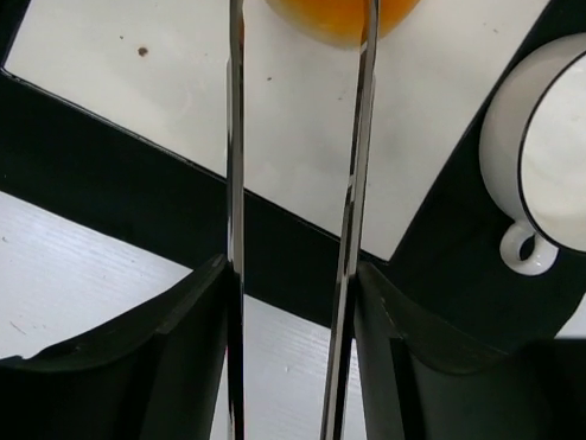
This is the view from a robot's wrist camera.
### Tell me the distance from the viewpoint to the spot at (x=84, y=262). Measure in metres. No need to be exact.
0.27 m

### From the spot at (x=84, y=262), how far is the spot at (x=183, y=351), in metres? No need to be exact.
0.19 m

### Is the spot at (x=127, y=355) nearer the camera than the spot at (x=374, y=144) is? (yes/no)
yes

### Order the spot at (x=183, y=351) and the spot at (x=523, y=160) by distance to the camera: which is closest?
the spot at (x=183, y=351)

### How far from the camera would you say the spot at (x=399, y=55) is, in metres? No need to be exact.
0.22 m

